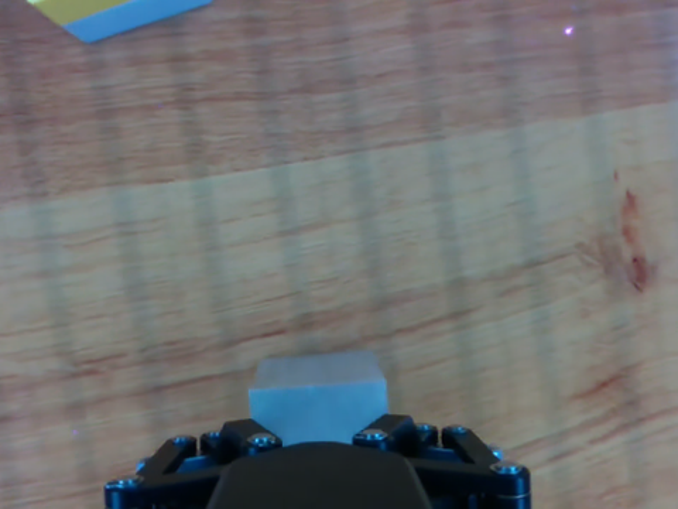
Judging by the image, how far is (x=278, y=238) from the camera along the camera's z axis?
323mm

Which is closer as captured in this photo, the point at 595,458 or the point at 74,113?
the point at 74,113

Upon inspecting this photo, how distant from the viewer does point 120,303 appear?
0.321 metres

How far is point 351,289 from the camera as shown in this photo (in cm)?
32.6

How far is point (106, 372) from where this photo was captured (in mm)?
322

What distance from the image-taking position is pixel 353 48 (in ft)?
1.052

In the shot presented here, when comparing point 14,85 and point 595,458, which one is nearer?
point 14,85

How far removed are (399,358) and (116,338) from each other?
0.145m

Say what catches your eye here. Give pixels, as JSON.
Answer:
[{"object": "block", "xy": [317, 388]}]

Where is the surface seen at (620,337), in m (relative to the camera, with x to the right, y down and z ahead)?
(0.145, 0.043, 0.334)

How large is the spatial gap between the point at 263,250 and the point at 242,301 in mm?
28

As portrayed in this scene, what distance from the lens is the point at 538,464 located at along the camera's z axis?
1.100ft

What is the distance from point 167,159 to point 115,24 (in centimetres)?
6.6

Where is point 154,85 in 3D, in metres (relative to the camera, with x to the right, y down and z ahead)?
(-0.092, -0.084, 0.317)

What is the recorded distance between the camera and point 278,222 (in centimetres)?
32.3

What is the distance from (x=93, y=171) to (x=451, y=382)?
0.691 feet

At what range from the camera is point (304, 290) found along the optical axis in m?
0.325
